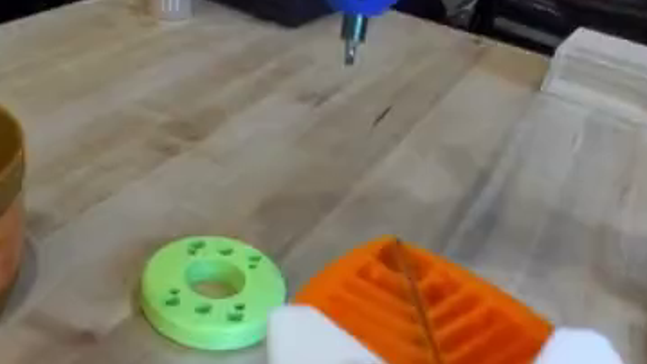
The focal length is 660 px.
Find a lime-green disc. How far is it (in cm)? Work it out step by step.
Pixel: (211, 280)
Opposite edges: (141, 293), (285, 293)
Size in pixels = 285 - 141 = 144 px
True size ≈ 8.7 cm
Distance = focal length · true size / size in pixels = 660 · 8.7 / 144 = 39.9 cm
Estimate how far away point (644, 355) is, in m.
0.423
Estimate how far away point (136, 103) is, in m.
0.628
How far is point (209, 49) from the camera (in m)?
0.758
